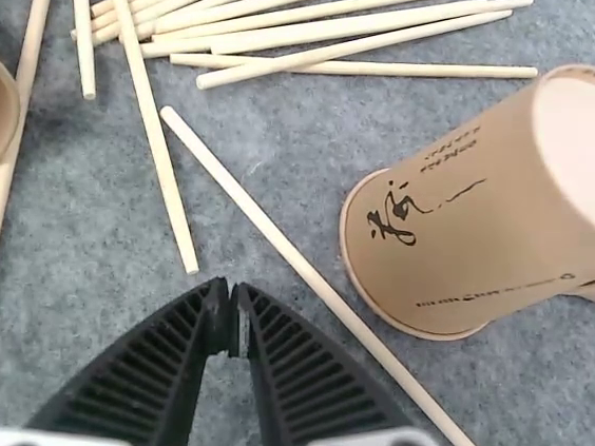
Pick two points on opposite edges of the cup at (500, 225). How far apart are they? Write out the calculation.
Real span ≈ 5.2 cm
Edges: (449, 134), (543, 299)
Span in the image = √((543 - 449)² + (299 - 134)²) = 190 px
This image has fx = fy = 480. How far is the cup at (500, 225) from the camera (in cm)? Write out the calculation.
Depth = focal length · real span / span in the image = 480 · 5.2 / 190 = 13.1 cm
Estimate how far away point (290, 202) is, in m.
0.186
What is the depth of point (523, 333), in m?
0.193
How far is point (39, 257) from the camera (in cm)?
15.8
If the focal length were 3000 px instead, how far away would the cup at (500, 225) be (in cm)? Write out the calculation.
Depth = focal length · real span / span in the image = 3000 · 5.2 / 190 = 82.1 cm
